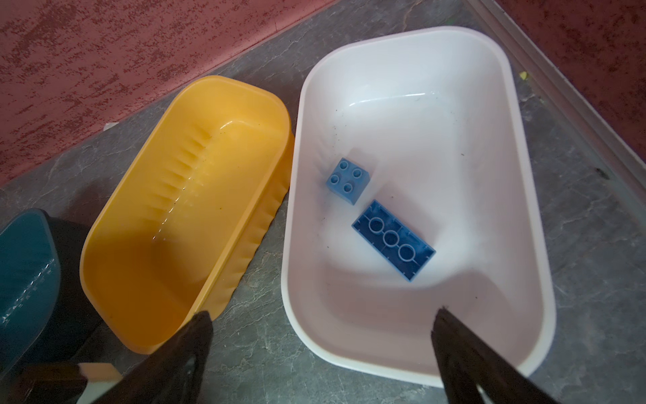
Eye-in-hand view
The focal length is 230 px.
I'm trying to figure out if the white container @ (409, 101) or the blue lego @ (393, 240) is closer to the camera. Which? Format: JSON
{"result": "blue lego"}

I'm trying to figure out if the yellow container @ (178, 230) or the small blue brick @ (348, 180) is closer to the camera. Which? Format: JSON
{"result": "small blue brick"}

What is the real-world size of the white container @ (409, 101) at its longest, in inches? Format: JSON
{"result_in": 9.7}

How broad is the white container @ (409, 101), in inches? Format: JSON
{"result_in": 6.5}

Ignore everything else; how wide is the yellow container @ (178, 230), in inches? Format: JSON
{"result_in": 6.5}

